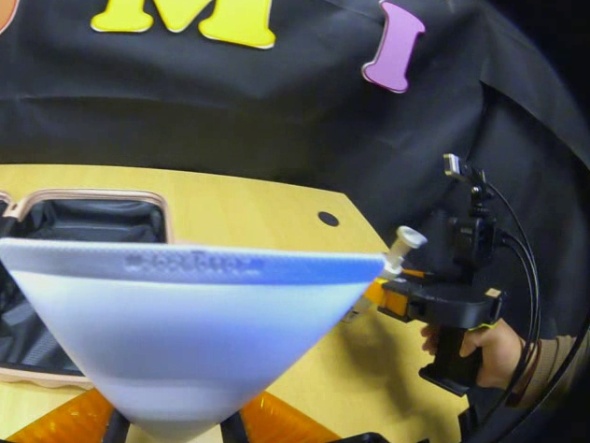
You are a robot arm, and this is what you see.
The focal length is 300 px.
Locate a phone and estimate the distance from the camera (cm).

This image doesn't seem to have a phone in it.

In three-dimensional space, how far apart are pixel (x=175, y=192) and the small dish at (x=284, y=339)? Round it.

This image doesn't seem to have a small dish in it.

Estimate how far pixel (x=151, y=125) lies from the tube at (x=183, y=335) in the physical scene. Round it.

59 cm

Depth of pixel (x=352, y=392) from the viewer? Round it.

About 36 cm from the camera.

